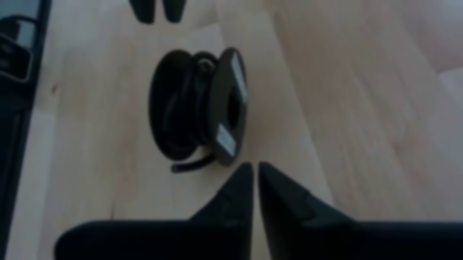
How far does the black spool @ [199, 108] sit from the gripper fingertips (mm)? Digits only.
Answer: 40
